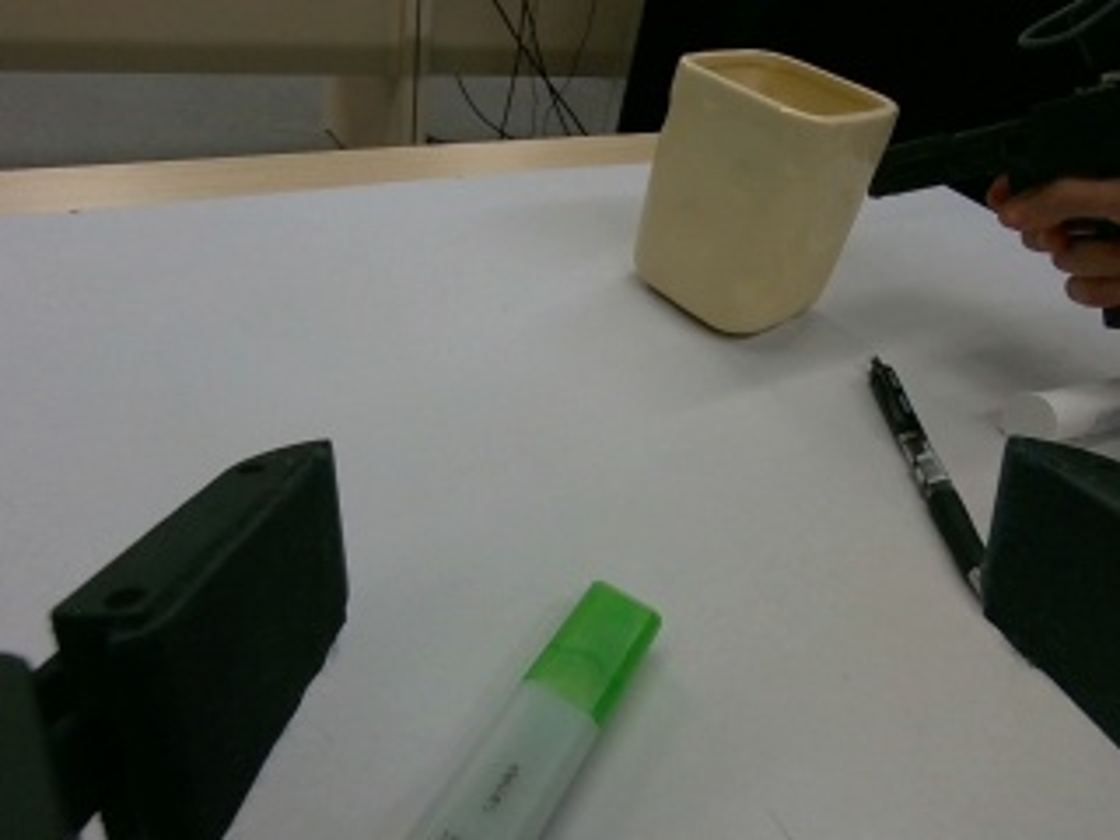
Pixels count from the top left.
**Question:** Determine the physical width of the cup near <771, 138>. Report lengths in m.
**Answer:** About 0.098 meters, judging by the image.

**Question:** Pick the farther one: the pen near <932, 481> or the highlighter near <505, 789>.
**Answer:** My answer is the pen.

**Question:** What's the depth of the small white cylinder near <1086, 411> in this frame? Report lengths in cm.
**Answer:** Roughly 34.5 centimeters from the viewpoint.

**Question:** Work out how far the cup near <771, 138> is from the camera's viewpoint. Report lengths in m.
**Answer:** I'd estimate 0.312 meters.

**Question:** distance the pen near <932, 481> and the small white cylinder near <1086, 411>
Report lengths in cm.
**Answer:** Straight line: 10.4 centimeters.

